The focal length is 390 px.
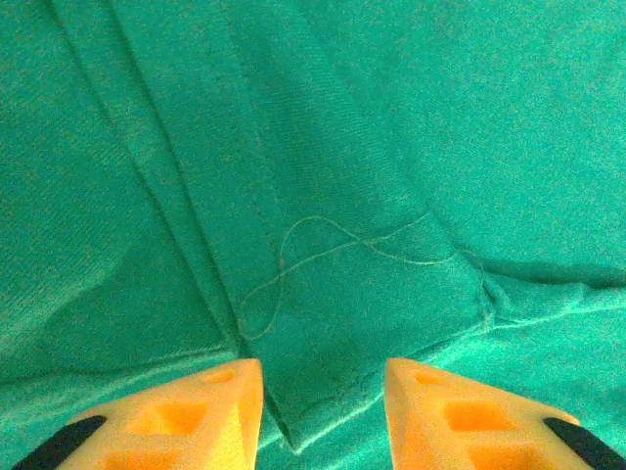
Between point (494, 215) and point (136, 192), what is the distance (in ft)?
0.365

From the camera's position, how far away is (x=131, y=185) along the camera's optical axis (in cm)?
8.7

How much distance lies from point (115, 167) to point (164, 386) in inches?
1.89

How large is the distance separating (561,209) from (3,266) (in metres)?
0.170

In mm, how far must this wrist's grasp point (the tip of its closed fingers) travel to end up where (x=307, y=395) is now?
23

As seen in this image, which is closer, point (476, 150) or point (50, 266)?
point (50, 266)

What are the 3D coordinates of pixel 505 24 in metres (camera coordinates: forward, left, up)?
(0.114, -0.056, 0.063)

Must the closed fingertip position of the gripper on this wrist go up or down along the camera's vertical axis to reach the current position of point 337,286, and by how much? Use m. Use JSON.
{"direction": "up", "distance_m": 0.020}

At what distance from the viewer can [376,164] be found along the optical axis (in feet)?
0.355

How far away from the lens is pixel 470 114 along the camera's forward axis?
11.8 centimetres

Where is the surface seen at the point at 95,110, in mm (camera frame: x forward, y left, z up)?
(81, 47, 27)

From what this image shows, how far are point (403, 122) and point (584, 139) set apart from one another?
0.250 feet

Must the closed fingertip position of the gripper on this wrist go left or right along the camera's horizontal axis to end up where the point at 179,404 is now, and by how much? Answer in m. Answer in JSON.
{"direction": "left", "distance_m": 0.027}

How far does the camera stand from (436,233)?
0.118 metres

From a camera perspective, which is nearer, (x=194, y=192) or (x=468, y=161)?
(x=194, y=192)

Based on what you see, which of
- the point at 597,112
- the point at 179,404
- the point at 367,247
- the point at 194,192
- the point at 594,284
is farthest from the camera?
the point at 594,284

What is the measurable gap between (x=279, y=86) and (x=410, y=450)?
0.277ft

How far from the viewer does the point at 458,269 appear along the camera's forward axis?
121mm

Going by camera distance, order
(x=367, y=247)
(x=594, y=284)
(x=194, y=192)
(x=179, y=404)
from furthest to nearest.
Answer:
(x=594, y=284) > (x=367, y=247) > (x=194, y=192) > (x=179, y=404)

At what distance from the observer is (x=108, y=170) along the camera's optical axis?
0.277ft

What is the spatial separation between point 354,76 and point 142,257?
0.234ft

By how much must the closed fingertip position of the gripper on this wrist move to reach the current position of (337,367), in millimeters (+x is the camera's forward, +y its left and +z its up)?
(21, -5, -4)

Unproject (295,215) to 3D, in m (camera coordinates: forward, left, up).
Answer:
(0.102, 0.006, 0.005)

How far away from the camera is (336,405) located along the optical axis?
0.368 feet

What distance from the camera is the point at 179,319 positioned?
0.322 ft

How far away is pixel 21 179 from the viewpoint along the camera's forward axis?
0.079 metres
